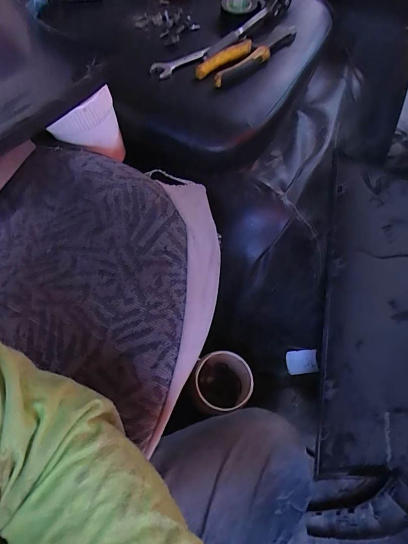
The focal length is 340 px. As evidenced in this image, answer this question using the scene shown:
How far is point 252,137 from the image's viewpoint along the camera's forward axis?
446 mm

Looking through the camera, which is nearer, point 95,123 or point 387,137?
point 95,123

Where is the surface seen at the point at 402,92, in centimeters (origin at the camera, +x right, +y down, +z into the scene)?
(42.7, -38.5, 72.4)

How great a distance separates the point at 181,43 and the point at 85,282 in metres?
0.404

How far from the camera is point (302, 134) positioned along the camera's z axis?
556 millimetres

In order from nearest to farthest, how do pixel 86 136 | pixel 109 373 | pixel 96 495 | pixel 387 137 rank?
pixel 96 495, pixel 109 373, pixel 86 136, pixel 387 137

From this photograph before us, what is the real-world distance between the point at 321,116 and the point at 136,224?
16.24 inches

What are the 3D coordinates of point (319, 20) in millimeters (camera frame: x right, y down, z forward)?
(189, -413, 553)

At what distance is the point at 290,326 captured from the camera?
632 millimetres

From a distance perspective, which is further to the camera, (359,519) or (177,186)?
(359,519)

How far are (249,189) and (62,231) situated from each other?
27.1 cm

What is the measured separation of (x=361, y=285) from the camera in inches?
22.81

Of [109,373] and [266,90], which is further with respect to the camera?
[266,90]

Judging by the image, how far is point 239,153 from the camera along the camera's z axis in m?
0.457

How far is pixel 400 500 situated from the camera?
1.850 ft

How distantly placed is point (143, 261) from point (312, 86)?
482 millimetres

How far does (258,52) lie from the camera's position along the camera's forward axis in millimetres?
464

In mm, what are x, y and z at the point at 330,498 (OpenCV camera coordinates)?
(219, 395, 585)

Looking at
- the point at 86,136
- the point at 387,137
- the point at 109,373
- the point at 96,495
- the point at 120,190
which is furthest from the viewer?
the point at 387,137

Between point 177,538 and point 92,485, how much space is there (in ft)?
0.185

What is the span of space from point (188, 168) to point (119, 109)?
0.382 ft

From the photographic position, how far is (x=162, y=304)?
0.323 meters

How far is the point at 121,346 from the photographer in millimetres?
308
